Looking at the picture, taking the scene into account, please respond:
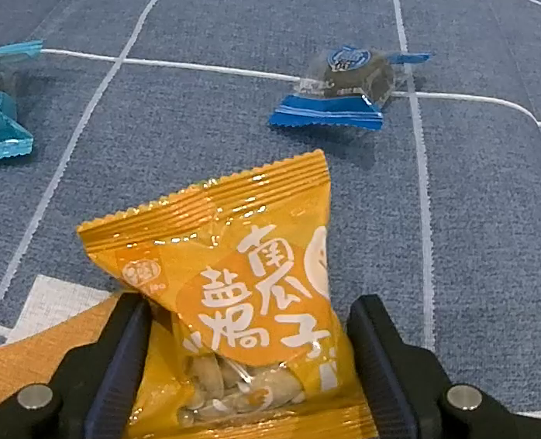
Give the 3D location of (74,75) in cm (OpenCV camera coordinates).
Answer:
(-8.4, -6.1, 18.6)

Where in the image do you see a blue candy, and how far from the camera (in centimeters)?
(346, 86), 16.2 centimeters

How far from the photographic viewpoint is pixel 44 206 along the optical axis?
0.147 meters

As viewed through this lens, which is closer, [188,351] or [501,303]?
[188,351]

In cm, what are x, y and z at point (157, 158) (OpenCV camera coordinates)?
(-3.9, -2.1, 16.1)

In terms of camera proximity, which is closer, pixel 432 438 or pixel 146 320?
pixel 432 438

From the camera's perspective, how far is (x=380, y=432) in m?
0.087

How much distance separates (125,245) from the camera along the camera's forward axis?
4.64 inches

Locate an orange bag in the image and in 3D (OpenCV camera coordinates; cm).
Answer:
[242, 310], at (-0.6, 2.1, 10.6)

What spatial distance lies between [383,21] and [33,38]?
0.176 meters

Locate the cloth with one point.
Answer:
[528, 233]

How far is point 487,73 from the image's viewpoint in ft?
0.654

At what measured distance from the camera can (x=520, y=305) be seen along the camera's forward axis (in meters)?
0.133

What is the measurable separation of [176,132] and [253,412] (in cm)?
10.6

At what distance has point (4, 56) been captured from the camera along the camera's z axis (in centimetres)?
15.8

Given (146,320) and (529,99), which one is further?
(529,99)

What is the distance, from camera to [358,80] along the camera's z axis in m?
0.160

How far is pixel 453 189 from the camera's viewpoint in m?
0.159

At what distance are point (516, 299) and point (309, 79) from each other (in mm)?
117

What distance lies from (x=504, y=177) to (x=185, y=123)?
121 mm
